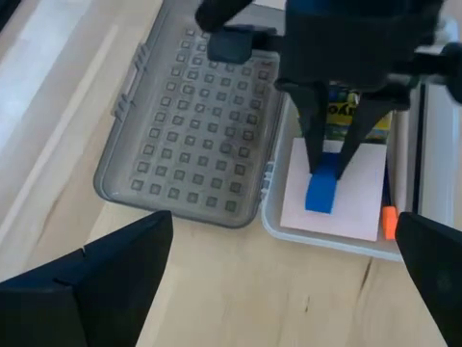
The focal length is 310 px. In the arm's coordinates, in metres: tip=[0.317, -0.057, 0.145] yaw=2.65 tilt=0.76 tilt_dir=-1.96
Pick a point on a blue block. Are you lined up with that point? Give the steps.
Blue block: pixel (323, 182)
Where the gripper would land if it went straight down: (285, 276)
Gap right in the image: about 0.030 m
Gap up in the image: about 0.062 m
Image right, in the arm's axes = (cos(yaw), sin(yaw)) = (cos(2.65), sin(2.65)) = (-0.882, 0.472)
Image up, in the arm's axes = (-sin(yaw), cos(yaw)) = (-0.472, -0.882)
Move = gap right * image right + gap up * image up = 0.030 * (-0.882, 0.472) + 0.062 * (-0.472, -0.882) = (-0.056, -0.041) m
Target = tip + move = (0.317, -0.057) + (-0.056, -0.041) = (0.261, -0.098) m
Length of the move = sqrt((-0.056)^2 + (-0.041)^2) = 0.069 m
Lined up (within 0.02 m)? 0.069 >= 0.02, so no
